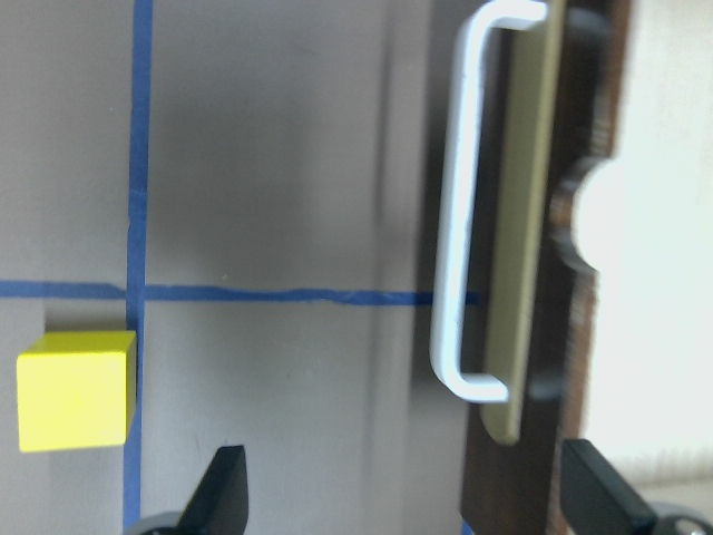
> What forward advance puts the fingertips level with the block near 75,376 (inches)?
approx. 4.6 in
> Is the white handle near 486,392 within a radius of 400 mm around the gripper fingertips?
yes
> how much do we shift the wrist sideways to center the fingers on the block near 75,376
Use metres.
left 0.166 m
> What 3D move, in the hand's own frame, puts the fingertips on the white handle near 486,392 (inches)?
right 2.4 in, down 1.2 in and forward 5.5 in
